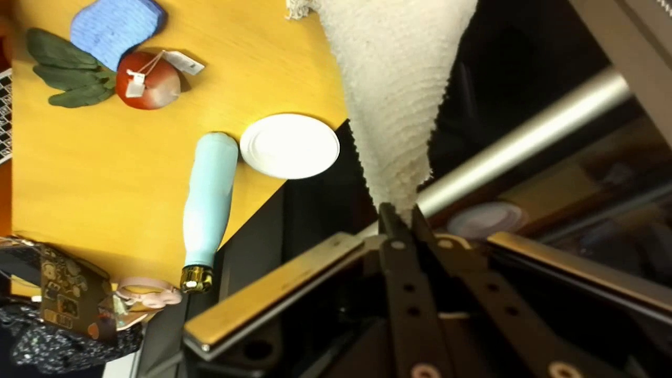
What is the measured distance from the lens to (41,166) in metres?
0.71

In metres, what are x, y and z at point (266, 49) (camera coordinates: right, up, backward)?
(-0.094, 0.191, -0.524)

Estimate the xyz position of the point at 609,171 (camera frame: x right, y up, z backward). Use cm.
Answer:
(43.7, 2.8, -61.5)

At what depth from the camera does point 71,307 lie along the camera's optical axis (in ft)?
3.12

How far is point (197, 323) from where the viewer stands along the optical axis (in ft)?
0.29

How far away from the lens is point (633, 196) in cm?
54.7

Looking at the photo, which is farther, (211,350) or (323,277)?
(323,277)

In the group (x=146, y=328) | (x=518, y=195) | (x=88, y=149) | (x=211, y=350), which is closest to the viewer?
(x=211, y=350)

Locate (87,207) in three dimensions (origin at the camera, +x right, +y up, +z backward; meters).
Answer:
(-0.541, -0.040, -0.838)

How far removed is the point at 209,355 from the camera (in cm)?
8.0

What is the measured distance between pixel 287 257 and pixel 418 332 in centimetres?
120.0

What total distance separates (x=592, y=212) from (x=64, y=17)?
0.78m

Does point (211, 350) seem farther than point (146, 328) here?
No

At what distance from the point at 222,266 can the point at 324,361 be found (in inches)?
43.72

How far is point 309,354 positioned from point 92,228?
988 millimetres

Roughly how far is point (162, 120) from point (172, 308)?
3.330ft

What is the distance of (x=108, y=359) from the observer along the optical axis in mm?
1474

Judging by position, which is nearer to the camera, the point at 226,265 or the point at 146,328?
the point at 226,265

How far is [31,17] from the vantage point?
1.544ft

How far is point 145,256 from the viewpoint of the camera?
1063 mm

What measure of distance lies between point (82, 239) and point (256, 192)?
49.7 centimetres

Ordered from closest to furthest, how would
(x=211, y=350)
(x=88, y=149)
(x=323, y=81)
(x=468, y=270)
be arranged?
(x=211, y=350)
(x=468, y=270)
(x=323, y=81)
(x=88, y=149)

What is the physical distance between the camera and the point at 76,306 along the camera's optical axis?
0.98 meters
